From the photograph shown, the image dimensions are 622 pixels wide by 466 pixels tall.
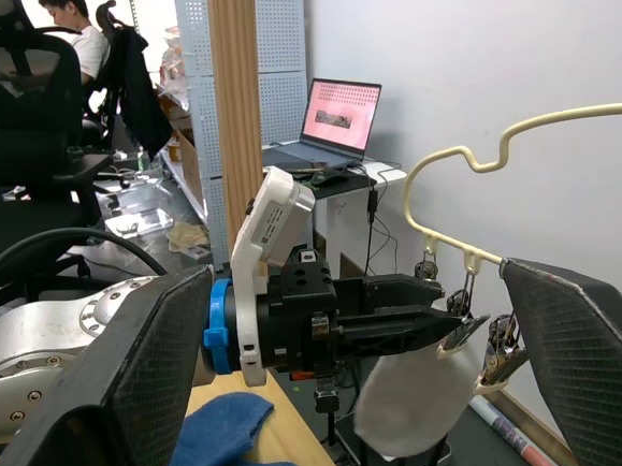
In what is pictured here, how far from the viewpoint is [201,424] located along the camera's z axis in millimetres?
427

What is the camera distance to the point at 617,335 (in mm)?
64

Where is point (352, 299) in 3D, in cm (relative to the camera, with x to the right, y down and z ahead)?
(2.6, 4.0, 25.5)

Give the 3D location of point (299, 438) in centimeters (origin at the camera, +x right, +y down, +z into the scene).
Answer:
(-1.2, 20.4, 41.6)

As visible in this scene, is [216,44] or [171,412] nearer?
[171,412]

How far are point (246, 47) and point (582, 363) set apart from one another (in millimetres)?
443

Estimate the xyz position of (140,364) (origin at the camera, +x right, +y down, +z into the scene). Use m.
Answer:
(-0.026, 0.020, 0.066)

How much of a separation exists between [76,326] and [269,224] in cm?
12.1

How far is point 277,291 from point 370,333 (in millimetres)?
55

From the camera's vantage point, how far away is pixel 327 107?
4.905 ft

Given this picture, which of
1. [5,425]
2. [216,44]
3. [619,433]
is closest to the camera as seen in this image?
[619,433]

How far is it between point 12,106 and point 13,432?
1392 mm

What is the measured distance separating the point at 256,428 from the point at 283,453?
37 mm

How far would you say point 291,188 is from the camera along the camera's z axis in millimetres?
199

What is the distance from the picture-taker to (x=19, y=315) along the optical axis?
0.23 m

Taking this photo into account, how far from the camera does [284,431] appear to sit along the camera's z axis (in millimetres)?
425

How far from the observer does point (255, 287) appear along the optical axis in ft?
0.71

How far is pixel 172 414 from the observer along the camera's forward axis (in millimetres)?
79

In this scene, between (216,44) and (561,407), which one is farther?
(216,44)

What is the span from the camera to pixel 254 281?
214 mm

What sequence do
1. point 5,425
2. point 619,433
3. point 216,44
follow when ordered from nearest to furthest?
1. point 619,433
2. point 5,425
3. point 216,44

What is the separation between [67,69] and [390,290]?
142.3 centimetres

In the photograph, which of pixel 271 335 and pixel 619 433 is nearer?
pixel 619 433
